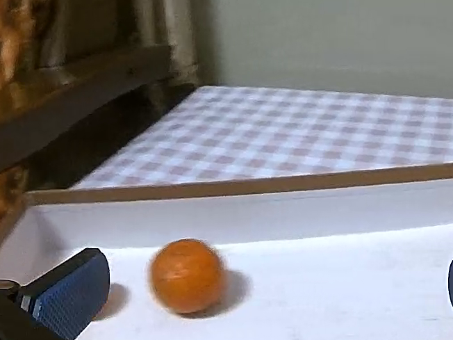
Can you estimate how wide the orange fruit seen at (185,271) actually is (cm)? Format: JSON Answer: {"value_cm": 4.0}
